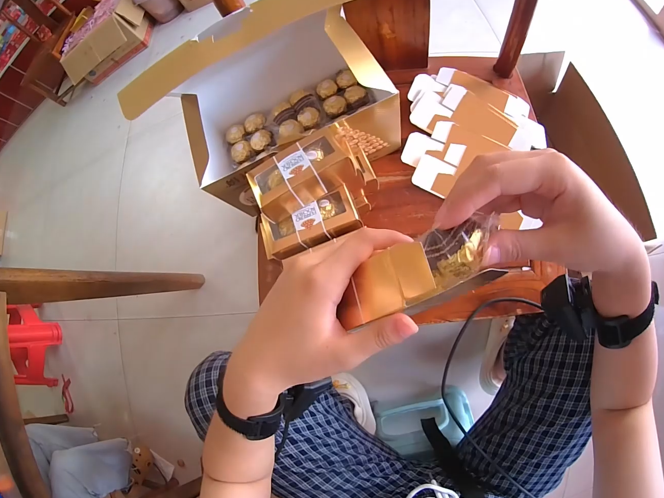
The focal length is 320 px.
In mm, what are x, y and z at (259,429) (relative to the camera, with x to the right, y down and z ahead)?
(-58, 143, 215)

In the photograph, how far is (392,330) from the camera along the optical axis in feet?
0.543

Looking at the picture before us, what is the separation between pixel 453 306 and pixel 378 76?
0.285m

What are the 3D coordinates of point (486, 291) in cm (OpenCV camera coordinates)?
(19.8, 5.3, 36.5)

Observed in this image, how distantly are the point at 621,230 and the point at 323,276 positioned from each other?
0.593ft

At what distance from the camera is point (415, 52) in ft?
1.288

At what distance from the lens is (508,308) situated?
0.354 m

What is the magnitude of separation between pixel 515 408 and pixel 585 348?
0.128 m

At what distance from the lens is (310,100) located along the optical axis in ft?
1.384

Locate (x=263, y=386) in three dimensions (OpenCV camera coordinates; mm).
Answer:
(-45, 89, 187)

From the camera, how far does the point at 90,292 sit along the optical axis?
532mm

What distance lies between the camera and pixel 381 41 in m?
0.370

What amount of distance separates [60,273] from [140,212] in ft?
2.128

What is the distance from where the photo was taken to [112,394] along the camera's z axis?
3.132ft

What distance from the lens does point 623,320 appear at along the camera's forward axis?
148mm

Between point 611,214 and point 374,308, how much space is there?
0.157 meters

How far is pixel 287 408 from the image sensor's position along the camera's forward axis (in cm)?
25.6
